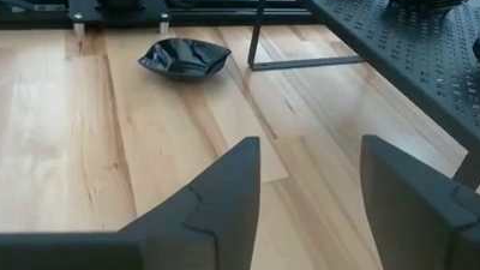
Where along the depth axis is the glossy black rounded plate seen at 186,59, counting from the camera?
44.4 cm

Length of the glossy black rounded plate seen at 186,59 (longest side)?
9.7 cm

